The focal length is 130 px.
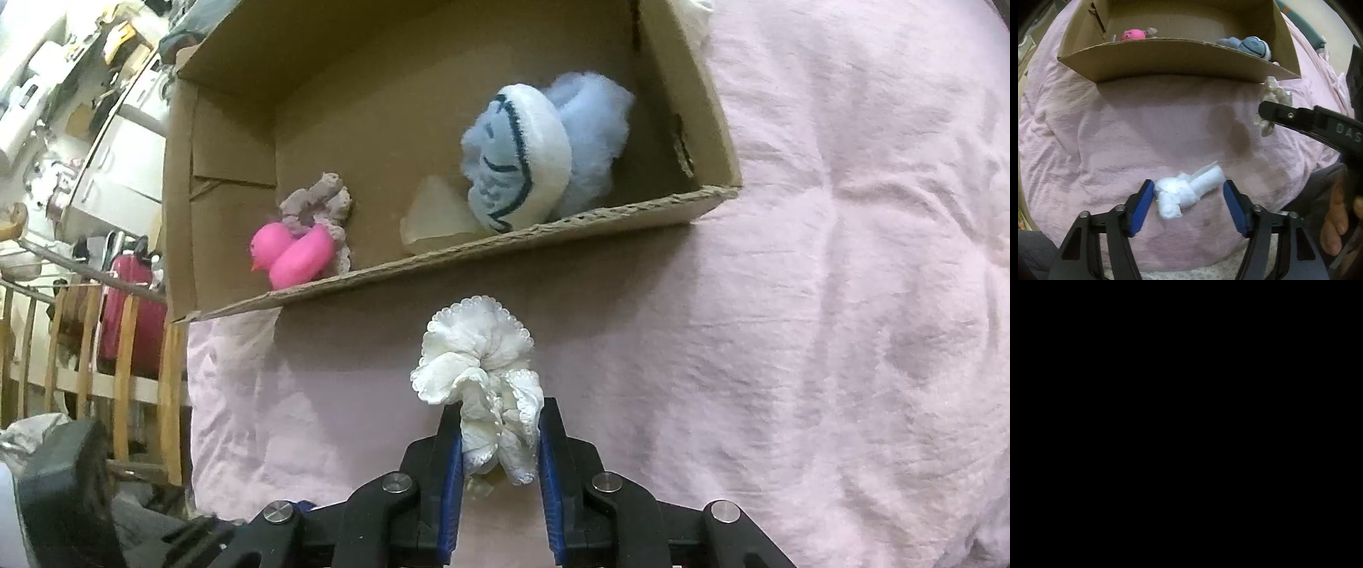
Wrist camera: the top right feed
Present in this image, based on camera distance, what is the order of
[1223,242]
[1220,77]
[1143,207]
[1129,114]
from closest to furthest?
[1143,207], [1223,242], [1129,114], [1220,77]

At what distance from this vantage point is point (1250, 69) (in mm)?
128

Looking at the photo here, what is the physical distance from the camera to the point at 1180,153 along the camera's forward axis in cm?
14.3

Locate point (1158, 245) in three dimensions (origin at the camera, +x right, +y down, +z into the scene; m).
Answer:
(-0.029, 0.096, 0.099)

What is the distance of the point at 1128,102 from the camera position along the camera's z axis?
13.6 centimetres

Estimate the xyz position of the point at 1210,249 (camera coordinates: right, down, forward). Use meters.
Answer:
(0.021, 0.103, 0.103)

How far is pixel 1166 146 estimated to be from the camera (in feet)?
0.464

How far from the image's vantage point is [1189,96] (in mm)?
157

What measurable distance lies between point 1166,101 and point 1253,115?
12.2cm

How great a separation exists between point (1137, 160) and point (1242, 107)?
15.1 cm

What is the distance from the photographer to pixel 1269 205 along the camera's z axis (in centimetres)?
13.3

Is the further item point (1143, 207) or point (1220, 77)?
point (1220, 77)

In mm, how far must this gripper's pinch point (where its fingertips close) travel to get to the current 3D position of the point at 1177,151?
34

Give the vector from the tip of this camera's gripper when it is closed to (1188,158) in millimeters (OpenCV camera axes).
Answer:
(0, -21, 13)

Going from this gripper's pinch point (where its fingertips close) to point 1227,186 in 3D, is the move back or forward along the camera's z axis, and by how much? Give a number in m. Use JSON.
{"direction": "back", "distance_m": 0.026}

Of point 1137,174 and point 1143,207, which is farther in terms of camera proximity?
point 1137,174

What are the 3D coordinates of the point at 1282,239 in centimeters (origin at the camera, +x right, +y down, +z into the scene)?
(6.0, 6.0, 5.3)

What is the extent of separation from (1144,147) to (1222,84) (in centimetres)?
13.5

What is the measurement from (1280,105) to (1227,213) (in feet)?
0.390

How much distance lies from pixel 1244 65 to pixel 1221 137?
0.092 metres

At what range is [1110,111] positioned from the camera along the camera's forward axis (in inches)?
5.06

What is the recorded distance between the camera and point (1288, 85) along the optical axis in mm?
235

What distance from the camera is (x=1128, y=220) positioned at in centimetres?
6.4

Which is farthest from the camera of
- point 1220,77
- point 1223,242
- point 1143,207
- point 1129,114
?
point 1220,77

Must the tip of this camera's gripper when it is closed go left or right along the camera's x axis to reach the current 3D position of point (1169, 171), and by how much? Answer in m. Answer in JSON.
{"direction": "left", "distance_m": 0.020}

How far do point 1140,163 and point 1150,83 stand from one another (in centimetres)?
9.7

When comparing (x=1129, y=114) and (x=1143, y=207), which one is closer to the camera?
(x=1143, y=207)
